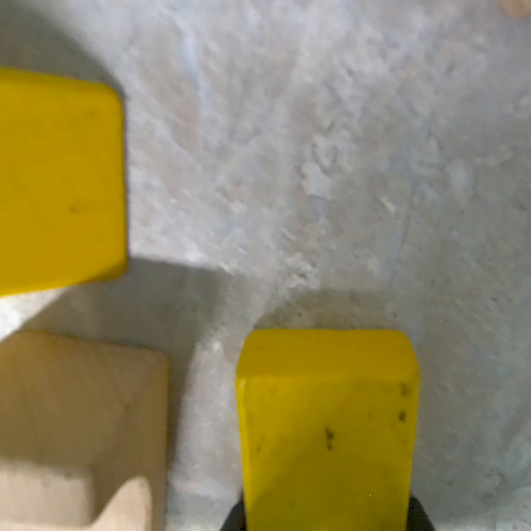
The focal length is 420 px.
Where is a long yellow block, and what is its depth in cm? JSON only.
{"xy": [326, 387], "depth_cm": 6.7}
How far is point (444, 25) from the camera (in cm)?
6.0
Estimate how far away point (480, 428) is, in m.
0.087
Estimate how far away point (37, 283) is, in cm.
6.0
